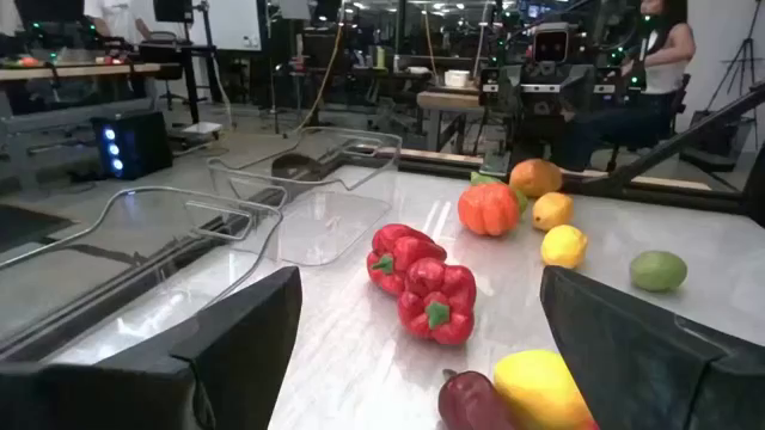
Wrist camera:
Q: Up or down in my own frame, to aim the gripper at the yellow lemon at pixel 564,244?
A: down
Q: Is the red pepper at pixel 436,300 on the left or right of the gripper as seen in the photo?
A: right
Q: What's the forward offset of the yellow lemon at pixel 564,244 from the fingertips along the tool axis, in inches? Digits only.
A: 12.1
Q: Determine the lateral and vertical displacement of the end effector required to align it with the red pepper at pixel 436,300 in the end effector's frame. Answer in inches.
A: 1.2 right / 4.7 down
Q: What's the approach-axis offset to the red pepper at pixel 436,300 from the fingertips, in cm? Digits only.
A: 18.5
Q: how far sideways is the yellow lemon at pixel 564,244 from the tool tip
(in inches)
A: 7.6 right
